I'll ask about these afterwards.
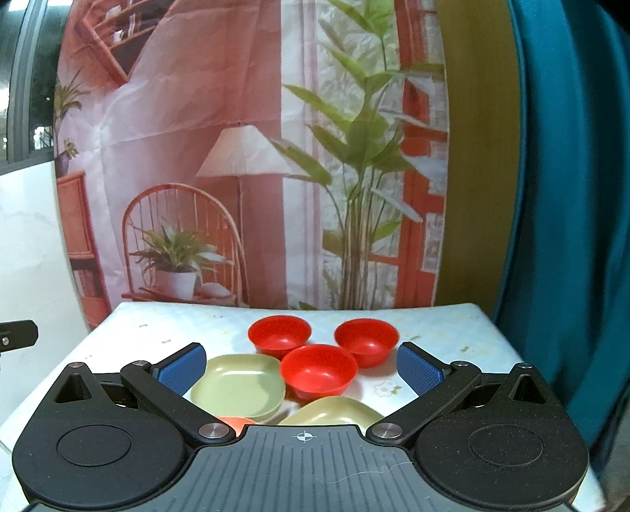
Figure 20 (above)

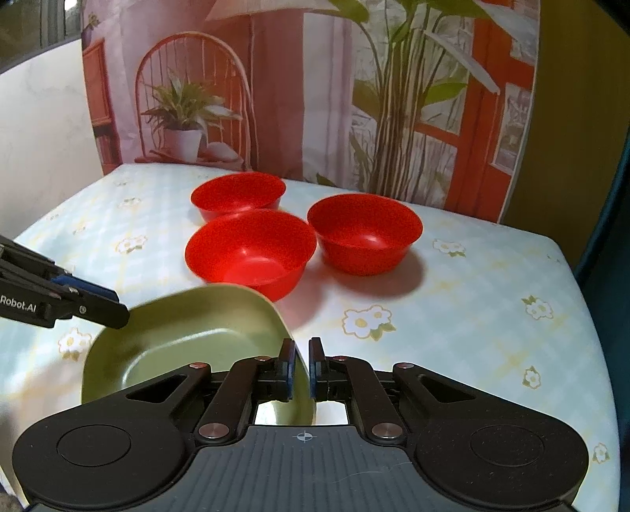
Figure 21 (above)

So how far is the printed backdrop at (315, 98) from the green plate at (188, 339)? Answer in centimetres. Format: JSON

{"estimate_cm": 46.7}

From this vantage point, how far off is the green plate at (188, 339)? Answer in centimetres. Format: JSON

{"estimate_cm": 18.6}

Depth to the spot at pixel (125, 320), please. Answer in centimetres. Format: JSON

{"estimate_cm": 16.0}

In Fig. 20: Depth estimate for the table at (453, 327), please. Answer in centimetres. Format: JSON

{"estimate_cm": 59.9}

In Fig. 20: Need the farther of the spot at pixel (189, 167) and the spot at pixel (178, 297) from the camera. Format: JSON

{"estimate": "spot at pixel (178, 297)"}

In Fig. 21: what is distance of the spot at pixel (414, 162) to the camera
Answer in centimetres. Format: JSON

{"estimate_cm": 45.3}

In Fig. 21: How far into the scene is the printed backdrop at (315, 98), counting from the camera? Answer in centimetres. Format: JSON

{"estimate_cm": 46.1}

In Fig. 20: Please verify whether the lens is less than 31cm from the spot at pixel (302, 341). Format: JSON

{"estimate": false}

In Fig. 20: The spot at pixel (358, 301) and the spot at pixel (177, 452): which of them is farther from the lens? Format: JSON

{"estimate": "spot at pixel (358, 301)"}

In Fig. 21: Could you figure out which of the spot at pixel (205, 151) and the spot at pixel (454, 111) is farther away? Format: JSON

{"estimate": "spot at pixel (205, 151)"}

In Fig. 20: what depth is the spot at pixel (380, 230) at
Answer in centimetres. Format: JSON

{"estimate_cm": 68.0}

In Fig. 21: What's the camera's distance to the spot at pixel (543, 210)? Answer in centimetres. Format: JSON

{"estimate_cm": 39.2}

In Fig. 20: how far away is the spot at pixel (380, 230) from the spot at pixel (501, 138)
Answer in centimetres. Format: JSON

{"estimate_cm": 42.2}

